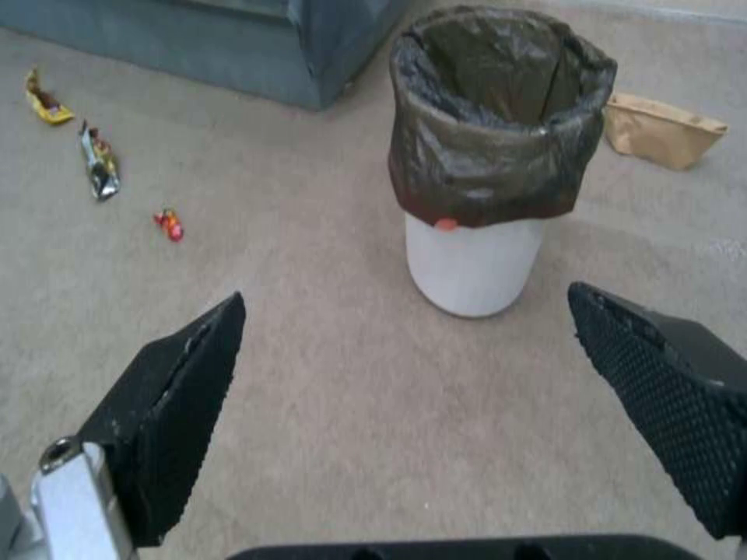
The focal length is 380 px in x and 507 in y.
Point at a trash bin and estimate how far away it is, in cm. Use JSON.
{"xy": [502, 92], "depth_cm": 57.4}
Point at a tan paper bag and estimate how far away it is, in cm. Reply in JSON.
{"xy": [654, 131], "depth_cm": 75.6}
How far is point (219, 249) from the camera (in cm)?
66.8
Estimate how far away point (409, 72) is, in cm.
42.8
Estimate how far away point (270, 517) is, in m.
0.43
